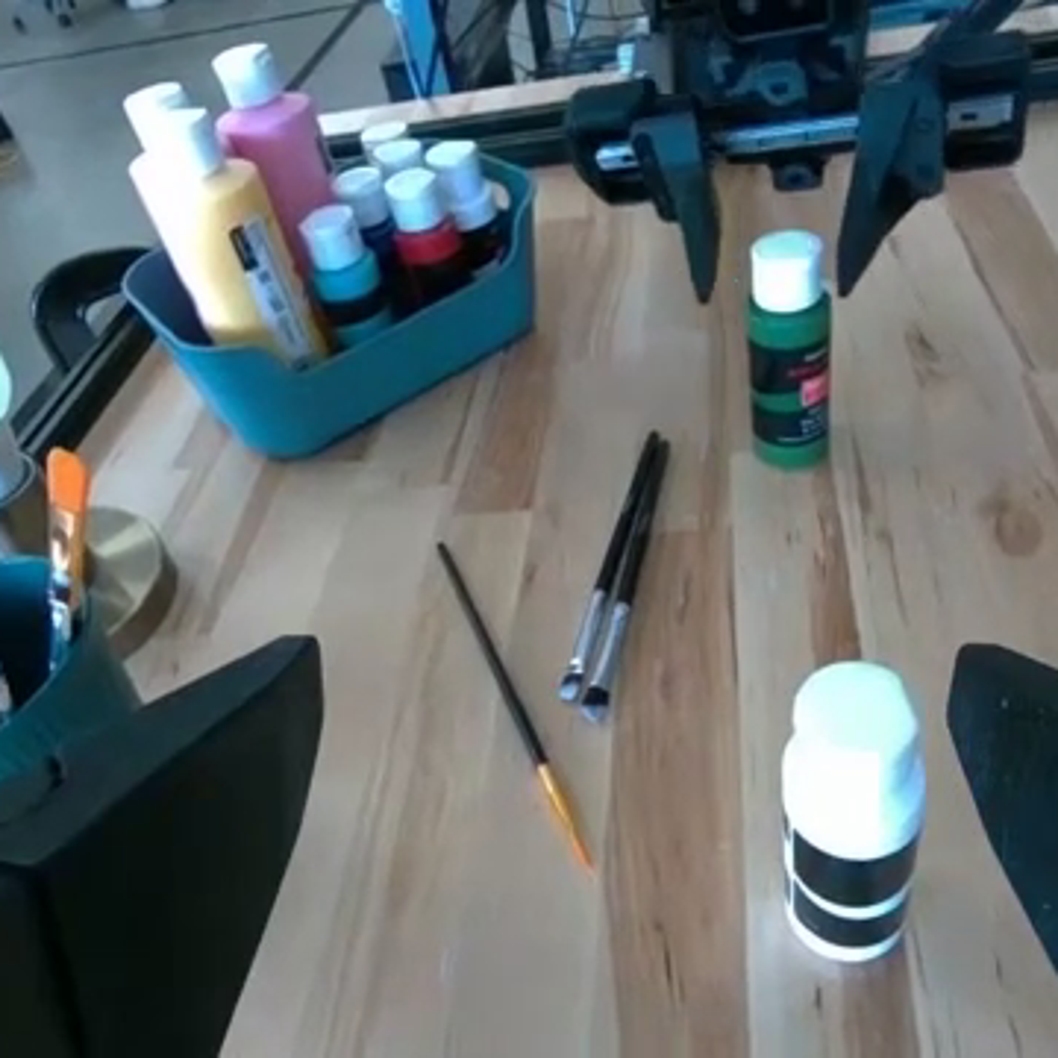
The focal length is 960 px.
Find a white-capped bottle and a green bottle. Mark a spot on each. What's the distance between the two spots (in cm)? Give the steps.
White-capped bottle: at (853, 750), depth: about 20.6 cm
Green bottle: at (789, 310), depth: about 36.7 cm
Gap in the image plane: about 13.6 cm
Depth gap = 36.7 - 20.6 = 16.1 cm
Distance = sqrt(gap in the image plane^2 + depth gap^2) = sqrt(13.6^2 + 16.1^2) = 21.1 cm
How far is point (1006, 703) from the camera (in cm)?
9.5
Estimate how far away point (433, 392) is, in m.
0.52
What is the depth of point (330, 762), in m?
0.35
